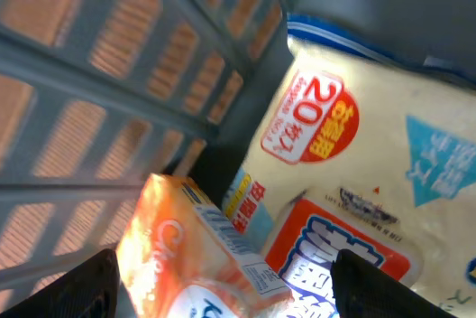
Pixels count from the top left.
fingertip aim correction toward the packet located at (197, 279) (centimetres; count left and down as positive):
+0.8, +0.7
